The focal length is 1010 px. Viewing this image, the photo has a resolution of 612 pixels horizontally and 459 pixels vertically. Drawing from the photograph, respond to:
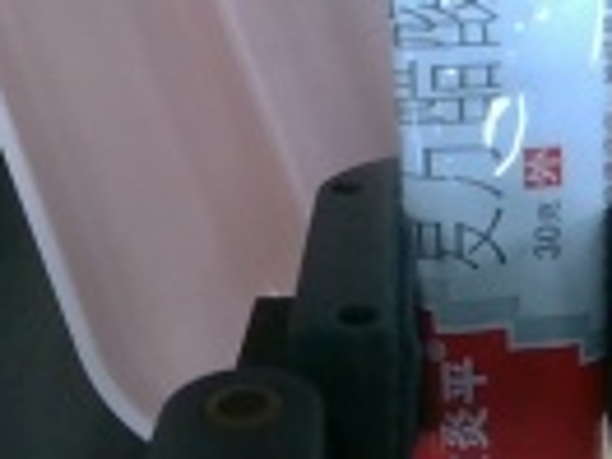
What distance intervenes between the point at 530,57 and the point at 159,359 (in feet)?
0.343

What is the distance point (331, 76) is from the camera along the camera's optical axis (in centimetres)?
27.2

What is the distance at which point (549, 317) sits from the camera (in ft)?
0.301

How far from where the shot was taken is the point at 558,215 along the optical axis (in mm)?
89

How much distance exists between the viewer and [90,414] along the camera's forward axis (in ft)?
1.181

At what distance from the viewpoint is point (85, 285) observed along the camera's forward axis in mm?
158

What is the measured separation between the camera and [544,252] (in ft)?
0.295

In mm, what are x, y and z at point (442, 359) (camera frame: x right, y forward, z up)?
(13, 94, -12)

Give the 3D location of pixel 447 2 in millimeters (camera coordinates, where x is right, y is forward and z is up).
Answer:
(12, 83, 19)

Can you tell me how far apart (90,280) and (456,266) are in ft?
0.276

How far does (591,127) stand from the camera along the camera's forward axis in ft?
0.283

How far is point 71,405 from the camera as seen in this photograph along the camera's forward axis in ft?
1.182

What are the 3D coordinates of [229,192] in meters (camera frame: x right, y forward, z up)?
(-0.018, 0.255, 0.009)

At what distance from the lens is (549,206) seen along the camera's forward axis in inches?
3.49
